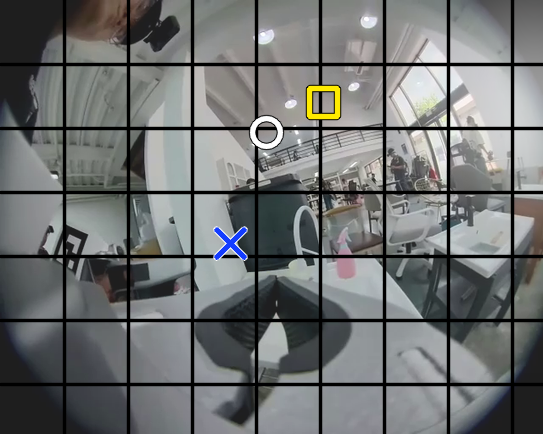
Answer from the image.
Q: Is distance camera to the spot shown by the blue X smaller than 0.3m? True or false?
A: False
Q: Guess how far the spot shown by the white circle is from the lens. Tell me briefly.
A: Somewhere near 5.76m.
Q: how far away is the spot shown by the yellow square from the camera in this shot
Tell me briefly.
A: About 4.57m.
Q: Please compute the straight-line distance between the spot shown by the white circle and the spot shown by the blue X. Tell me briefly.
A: About 6.57m.
